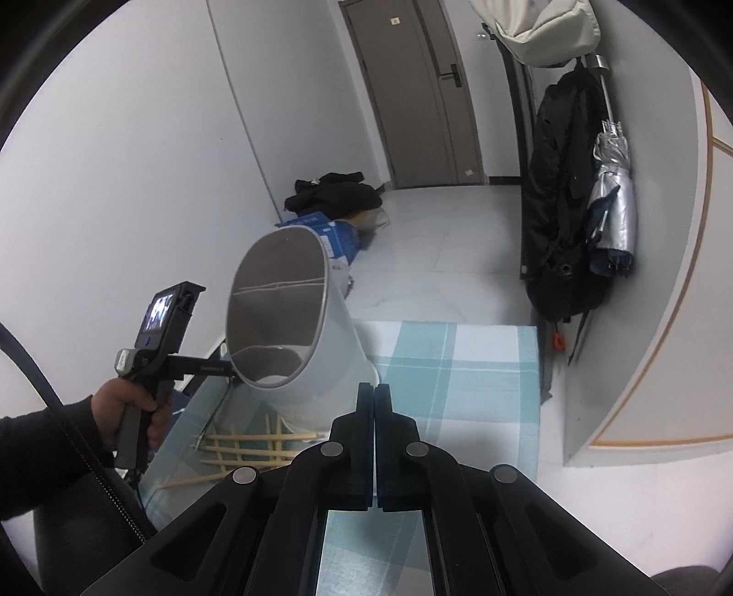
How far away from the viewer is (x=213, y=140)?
0.88 metres

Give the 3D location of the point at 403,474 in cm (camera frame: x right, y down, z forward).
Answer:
(0.8, 4.5, 7.2)

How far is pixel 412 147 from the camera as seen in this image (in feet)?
6.97

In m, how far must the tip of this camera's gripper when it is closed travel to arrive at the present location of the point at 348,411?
0.13

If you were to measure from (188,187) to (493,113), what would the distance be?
2.13 meters

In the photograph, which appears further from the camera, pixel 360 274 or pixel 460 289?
pixel 360 274

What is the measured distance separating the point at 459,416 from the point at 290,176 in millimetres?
1517

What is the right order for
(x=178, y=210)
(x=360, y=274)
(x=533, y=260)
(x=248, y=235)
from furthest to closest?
1. (x=360, y=274)
2. (x=248, y=235)
3. (x=178, y=210)
4. (x=533, y=260)

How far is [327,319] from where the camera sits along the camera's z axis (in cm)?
19.7

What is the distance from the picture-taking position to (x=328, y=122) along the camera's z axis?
1.60 m

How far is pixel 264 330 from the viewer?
0.828ft

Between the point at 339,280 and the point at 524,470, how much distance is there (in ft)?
3.53

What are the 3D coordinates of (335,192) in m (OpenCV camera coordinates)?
(-0.184, -0.583, 1.214)

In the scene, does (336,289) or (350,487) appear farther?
(336,289)

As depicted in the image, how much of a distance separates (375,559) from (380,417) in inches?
6.68

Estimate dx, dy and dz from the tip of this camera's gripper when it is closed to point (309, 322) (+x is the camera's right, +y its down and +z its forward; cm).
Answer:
(-5.6, -3.3, 10.5)

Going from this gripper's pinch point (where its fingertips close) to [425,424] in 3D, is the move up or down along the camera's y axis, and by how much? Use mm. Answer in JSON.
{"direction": "down", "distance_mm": 64}

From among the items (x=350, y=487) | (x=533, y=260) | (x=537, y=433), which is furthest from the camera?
(x=533, y=260)

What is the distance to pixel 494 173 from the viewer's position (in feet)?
6.56

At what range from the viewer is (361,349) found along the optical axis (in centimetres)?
26.0

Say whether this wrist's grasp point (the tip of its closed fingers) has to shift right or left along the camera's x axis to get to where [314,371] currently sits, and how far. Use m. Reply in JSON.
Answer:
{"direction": "left", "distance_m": 0.045}

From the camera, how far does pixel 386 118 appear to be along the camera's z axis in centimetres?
200.7

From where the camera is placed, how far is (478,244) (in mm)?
1325

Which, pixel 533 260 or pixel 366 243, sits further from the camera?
pixel 366 243

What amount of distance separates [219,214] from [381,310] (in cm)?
79.8

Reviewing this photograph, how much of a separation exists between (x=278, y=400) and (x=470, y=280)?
1034 millimetres

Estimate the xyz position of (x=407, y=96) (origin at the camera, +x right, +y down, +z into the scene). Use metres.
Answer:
(0.268, -1.834, 1.803)
